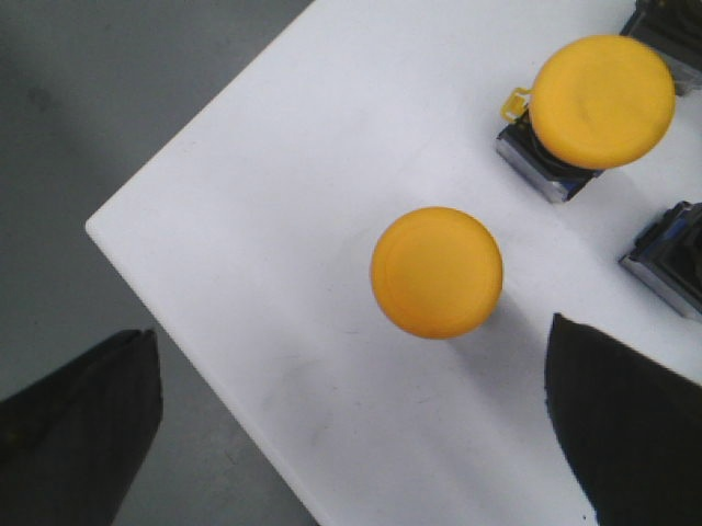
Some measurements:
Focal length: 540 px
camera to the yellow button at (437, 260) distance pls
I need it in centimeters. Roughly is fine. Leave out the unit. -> 15
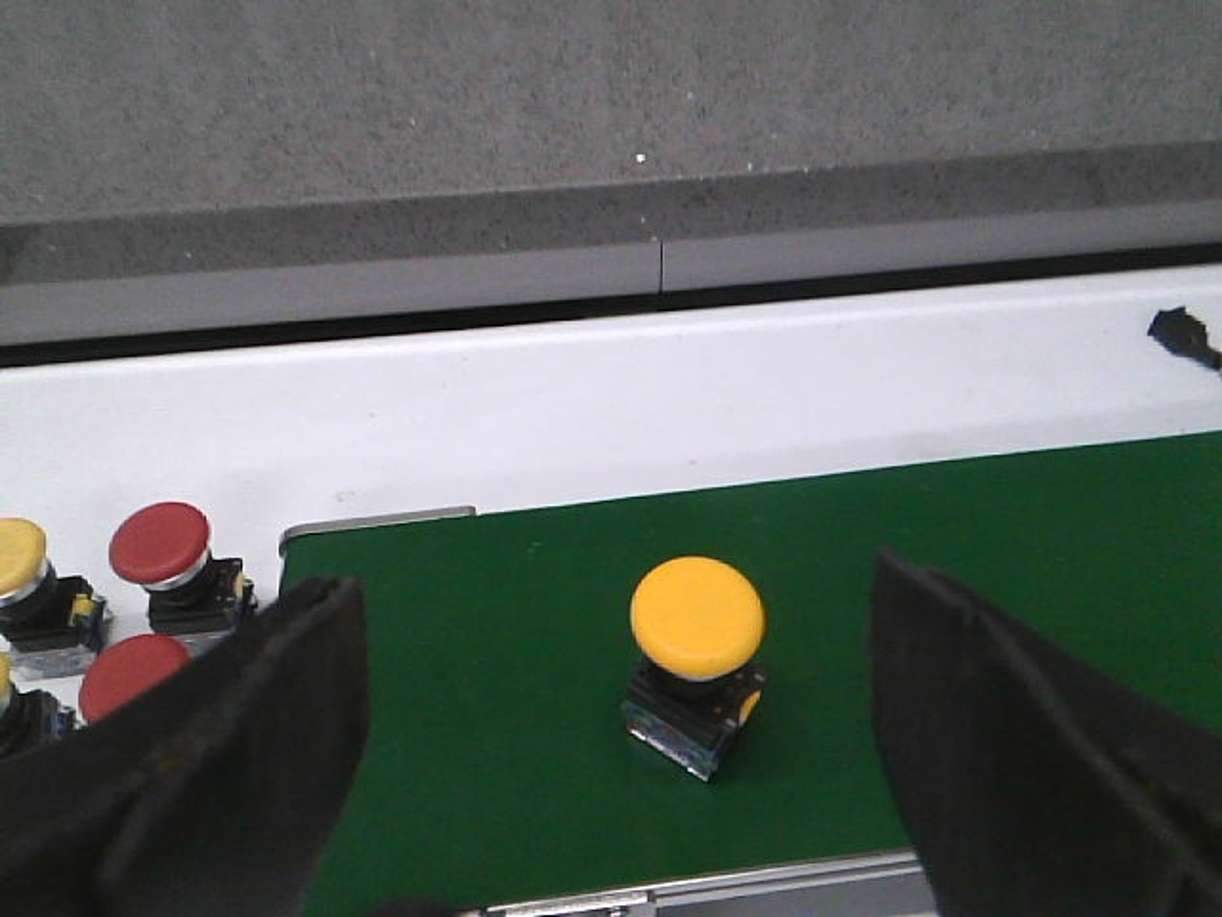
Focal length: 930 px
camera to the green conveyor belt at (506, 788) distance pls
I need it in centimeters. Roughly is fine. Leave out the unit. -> 31
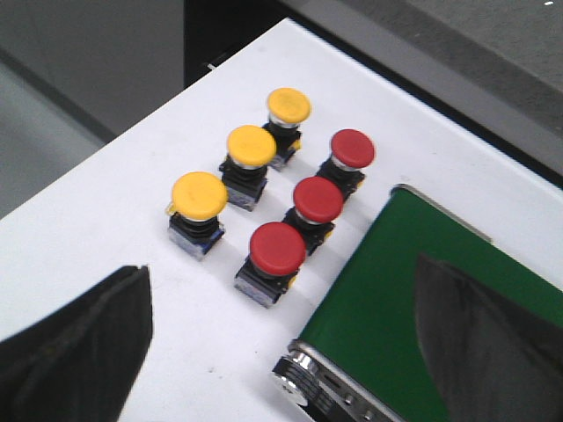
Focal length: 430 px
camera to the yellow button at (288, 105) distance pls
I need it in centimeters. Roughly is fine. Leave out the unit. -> 36
